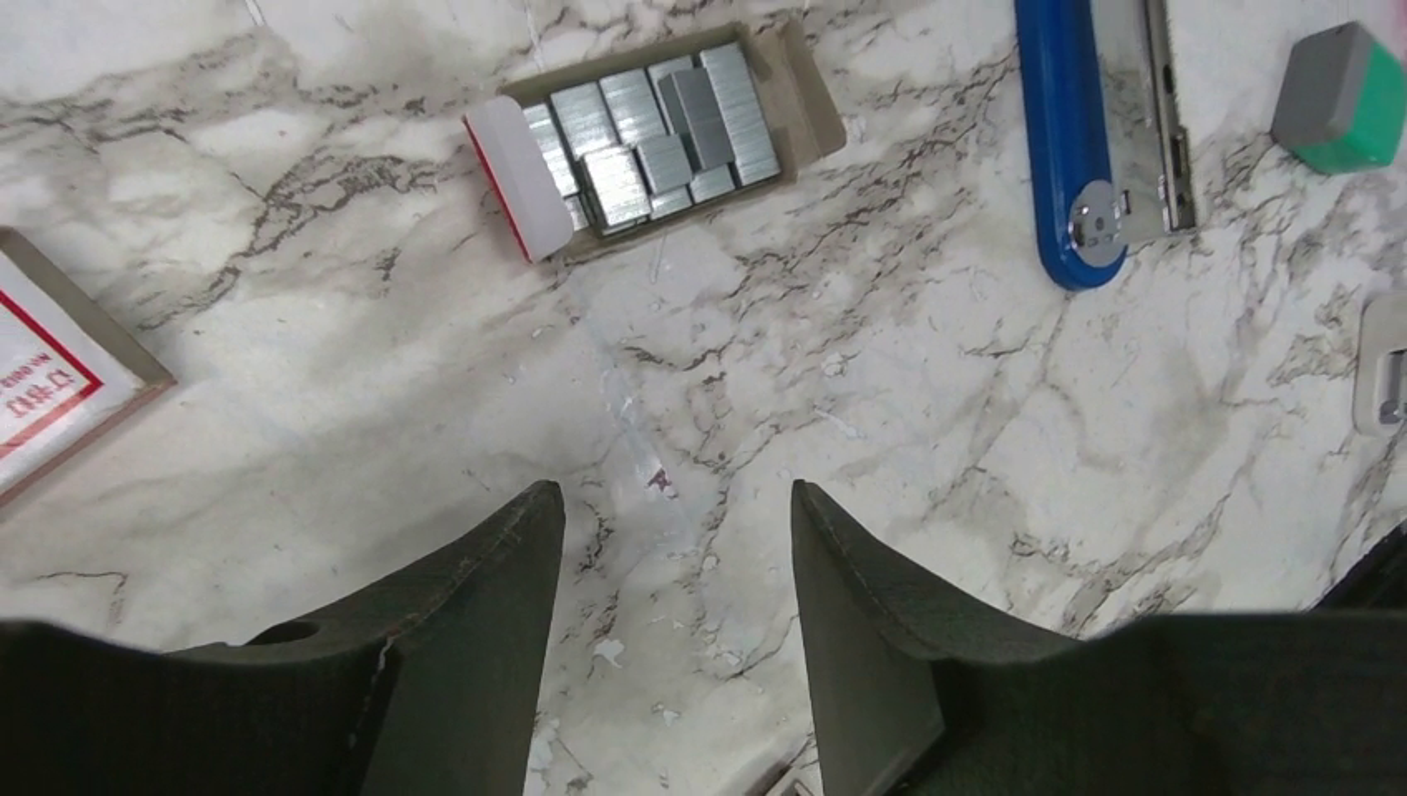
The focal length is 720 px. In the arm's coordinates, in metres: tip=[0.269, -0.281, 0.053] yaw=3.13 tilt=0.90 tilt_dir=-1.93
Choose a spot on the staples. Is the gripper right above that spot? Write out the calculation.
Staples: at (654, 141)
Where the gripper would land: (617, 472)
Error right in the image: about 0.005 m
Error up in the image: about 0.081 m
Image right, in the arm's axes = (cos(yaw), sin(yaw)) = (cos(3.13), sin(3.13)) = (-1.000, 0.012)
Image up, in the arm's axes = (-sin(yaw), cos(yaw)) = (-0.012, -1.000)
Move = error right * image right + error up * image up = 0.005 * (-1.000, 0.012) + 0.081 * (-0.012, -1.000) = (-0.006, -0.081) m
Target = tip + move = (0.269, -0.281) + (-0.006, -0.081) = (0.263, -0.362) m
Distance to move = sqrt((-0.006)^2 + (-0.081)^2) = 0.081 m
Lined up (within 0.02 m)? 0.081 >= 0.02, so no
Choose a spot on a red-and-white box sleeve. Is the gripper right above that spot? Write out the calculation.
Red-and-white box sleeve: at (42, 372)
Where the gripper would land: (617, 472)
Error right in the image: about -0.110 m
Error up in the image: about 0.026 m
Image right, in the arm's axes = (cos(yaw), sin(yaw)) = (cos(3.13), sin(3.13)) = (-1.000, 0.012)
Image up, in the arm's axes = (-sin(yaw), cos(yaw)) = (-0.012, -1.000)
Move = error right * image right + error up * image up = -0.110 * (-1.000, 0.012) + 0.026 * (-0.012, -1.000) = (0.110, -0.027) m
Target = tip + move = (0.269, -0.281) + (0.110, -0.027) = (0.379, -0.308) m
Distance to move = sqrt(0.110^2 + (-0.027)^2) = 0.113 m
Lined up (within 0.02 m)? 0.113 >= 0.02, so no
